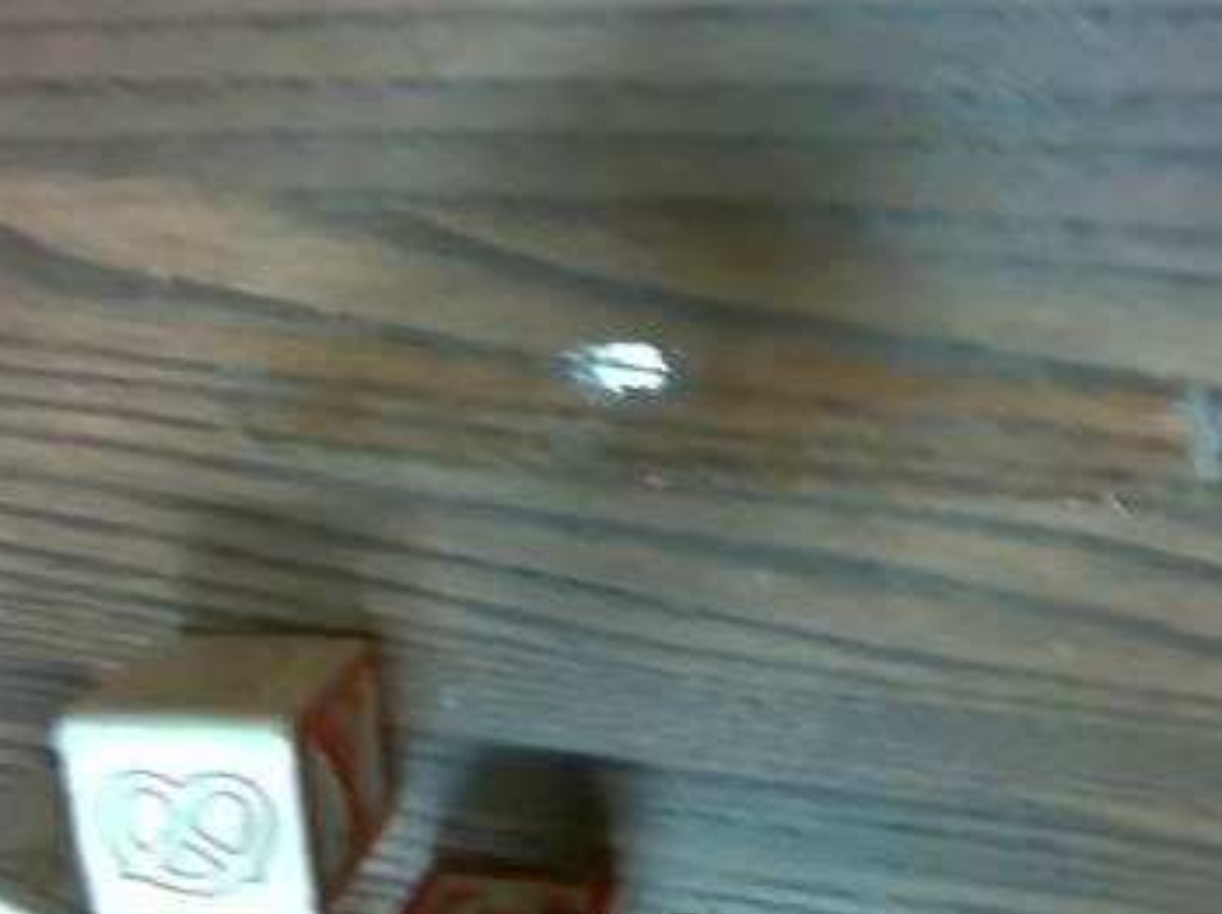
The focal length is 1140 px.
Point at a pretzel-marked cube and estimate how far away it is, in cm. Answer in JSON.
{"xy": [229, 775], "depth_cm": 13.7}
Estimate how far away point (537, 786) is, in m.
0.166
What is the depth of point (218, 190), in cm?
14.7
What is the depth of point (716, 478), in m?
0.150
